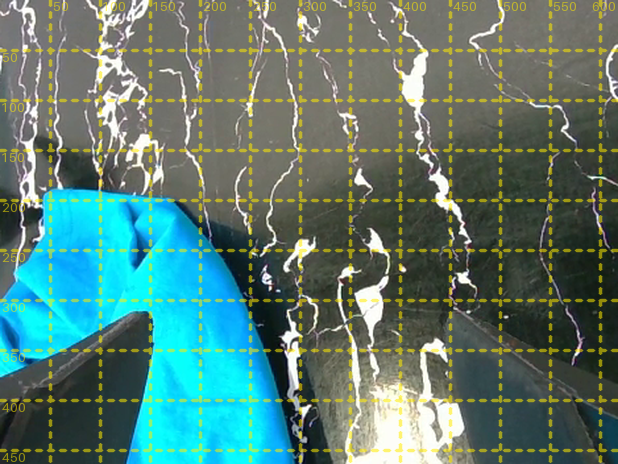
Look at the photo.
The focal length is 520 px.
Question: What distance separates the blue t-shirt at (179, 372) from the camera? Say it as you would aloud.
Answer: Ten inches

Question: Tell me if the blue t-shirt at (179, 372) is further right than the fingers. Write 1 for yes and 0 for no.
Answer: 0

